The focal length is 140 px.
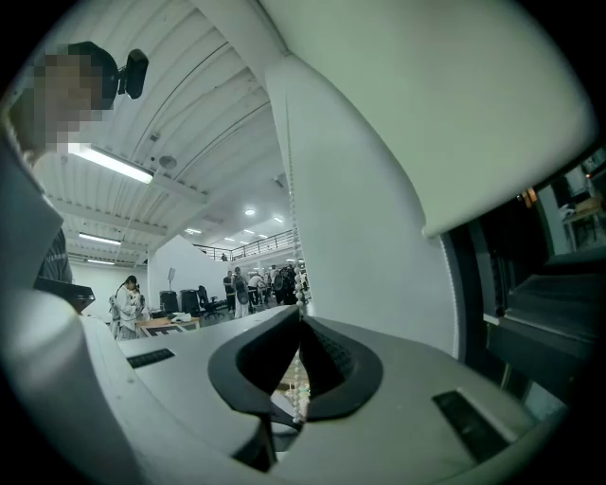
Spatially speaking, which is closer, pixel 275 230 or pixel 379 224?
pixel 379 224

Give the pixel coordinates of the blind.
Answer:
[427, 96]

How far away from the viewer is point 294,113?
1.133 feet

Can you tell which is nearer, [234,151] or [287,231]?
[234,151]

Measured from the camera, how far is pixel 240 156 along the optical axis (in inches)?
63.07

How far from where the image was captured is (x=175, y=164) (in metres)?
1.041

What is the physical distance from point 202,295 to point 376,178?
4.864m

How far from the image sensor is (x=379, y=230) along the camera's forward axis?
0.224 m

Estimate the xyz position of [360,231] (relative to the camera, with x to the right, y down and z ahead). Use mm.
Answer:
(105, -16, 238)

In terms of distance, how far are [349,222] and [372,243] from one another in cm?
5.5

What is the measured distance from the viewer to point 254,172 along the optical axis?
1.830 meters

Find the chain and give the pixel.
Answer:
(298, 284)

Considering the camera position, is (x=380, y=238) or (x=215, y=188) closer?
(x=380, y=238)

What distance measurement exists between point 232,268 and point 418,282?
15.253ft

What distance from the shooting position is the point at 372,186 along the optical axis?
0.778 feet

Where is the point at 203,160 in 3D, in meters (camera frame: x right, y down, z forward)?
(-1.226, -1.020, 1.462)

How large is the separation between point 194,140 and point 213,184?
810mm

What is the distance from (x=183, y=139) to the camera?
3.568 feet

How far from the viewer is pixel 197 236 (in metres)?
3.738
